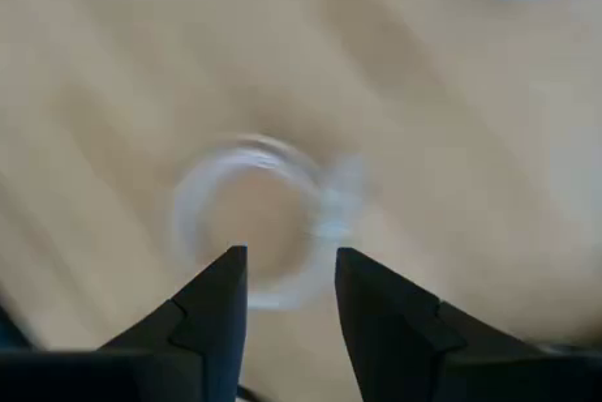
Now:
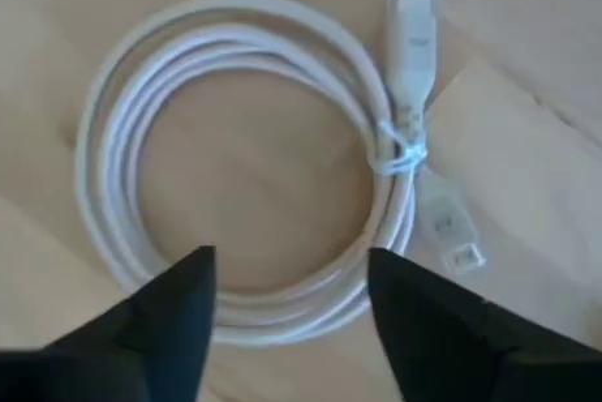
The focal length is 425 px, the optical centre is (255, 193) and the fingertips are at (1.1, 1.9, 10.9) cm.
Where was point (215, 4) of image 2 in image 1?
[250, 138]
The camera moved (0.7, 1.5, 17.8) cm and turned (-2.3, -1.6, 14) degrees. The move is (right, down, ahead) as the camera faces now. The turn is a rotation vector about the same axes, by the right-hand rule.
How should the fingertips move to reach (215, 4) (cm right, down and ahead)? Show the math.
Same point in image 1: (250, 138)
Lens distortion: small
Corrected for the turn = (250, 138) rotated by (2.3, 1.6, -14) degrees = (246, 122)
Disparity in y = 122 - 4 = 118 px
Pixels from centre = 122 - 193 = -71 px
Depth = (focal length · move down - pixels from centre · move ahead) / disparity = (425 · 1.5 - (-71) · 17.8) / 118 = (637.5 - (-1263.8)) / 118 = 1901.3 / 118 = 16.1 cm
Right of the camera = (x - centre x) · depth / focal length = (215 - 255) · 16.1 / 425 = -1.5 cm
Down from the camera = (y - centre y) · depth / focal length = (4 - 193) · 16.1 / 425 = -7.2 cm
From the fingertips = (right, down, depth) - fingertips = (-1.5, -7.2, 16.1) - (1.1, 1.9, 10.9) = (-2.6, -9.1, 5.2) cm
Between the fingers? no
